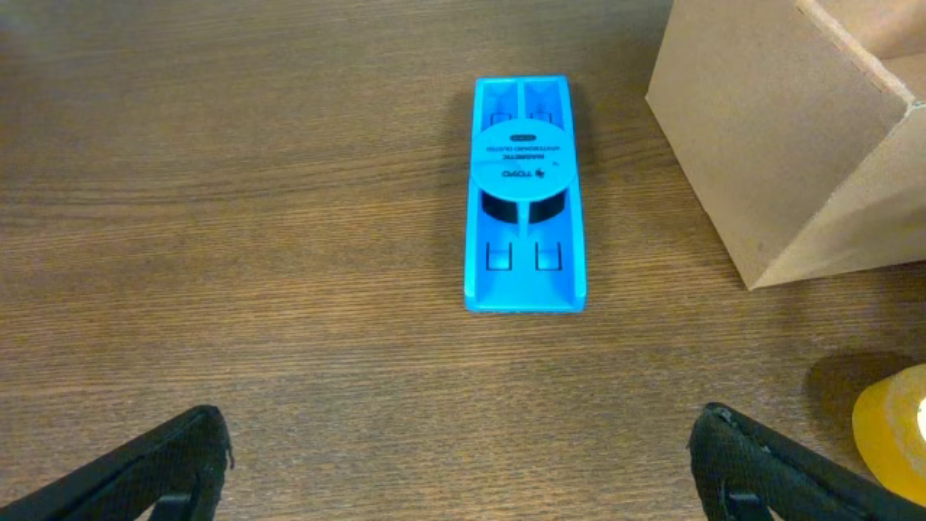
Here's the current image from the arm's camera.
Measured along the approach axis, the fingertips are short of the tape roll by 5.2 cm.
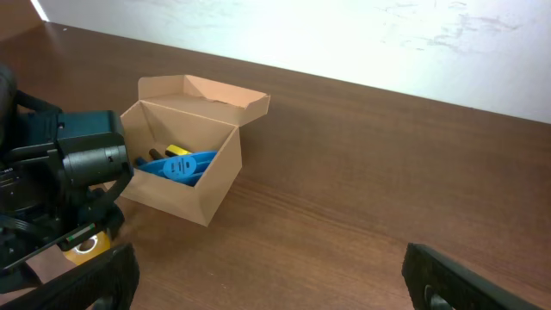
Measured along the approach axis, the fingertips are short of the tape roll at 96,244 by 22.3 cm.
